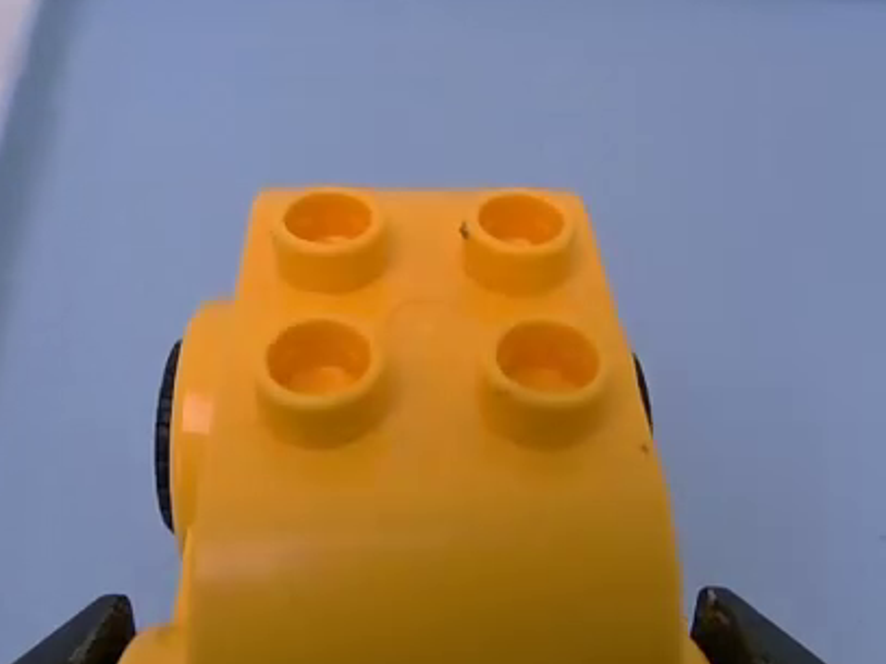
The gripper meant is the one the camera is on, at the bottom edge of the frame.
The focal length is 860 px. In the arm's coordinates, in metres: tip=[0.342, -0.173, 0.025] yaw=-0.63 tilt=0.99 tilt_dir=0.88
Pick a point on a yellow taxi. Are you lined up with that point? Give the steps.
Yellow taxi: at (432, 558)
Spot straight below the gripper: (418, 641)
Offset right in the picture ≈ -0.003 m
Offset up in the picture ≈ -0.002 m
Picture right, in the arm's axes = (cos(yaw), sin(yaw)) = (cos(-0.63), sin(-0.63)) = (0.808, -0.589)
Picture up, in the arm's axes = (-sin(yaw), cos(yaw)) = (0.589, 0.808)
Move = offset right × picture right + offset up × picture up = -0.003 × (0.808, -0.589) + (-0.002) × (0.589, 0.808) = (-0.004, 0.000) m
Target = tip + move = (0.342, -0.173) + (-0.004, 0.000) = (0.338, -0.173) m
Length of the move = √((-0.004)² + 0.000²) = 0.004 m
Lined up (within 0.02 m)? 0.004 < 0.02, so yes
